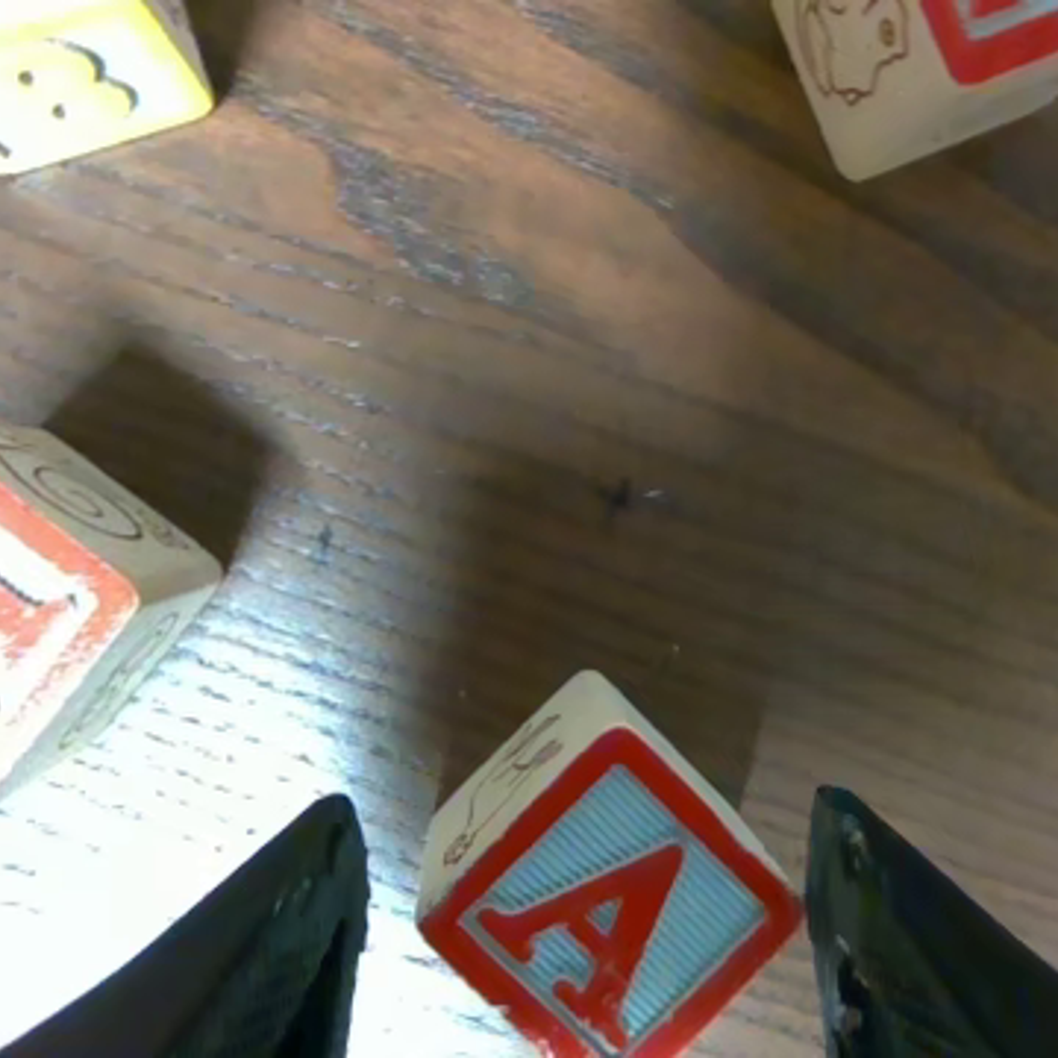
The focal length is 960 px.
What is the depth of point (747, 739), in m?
0.13
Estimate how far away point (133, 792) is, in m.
0.12
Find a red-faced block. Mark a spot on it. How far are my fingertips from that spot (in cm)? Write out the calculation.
Where the fingertips would meet: at (565, 875), depth ≈ 9.5 cm
Red-faced block: at (606, 891), depth ≈ 9.6 cm
Forward = object depth − fingertip depth = 9.6 − 9.5 = 0.1 cm
Right of the fingertips ≈ 0.4 cm
Down from the fingertips ≈ 0.2 cm
Total distance = √(forward² + right² + down²) = √(0.1² + 0.4² + 0.2²) = 0.5 cm
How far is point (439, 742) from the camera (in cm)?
12.3
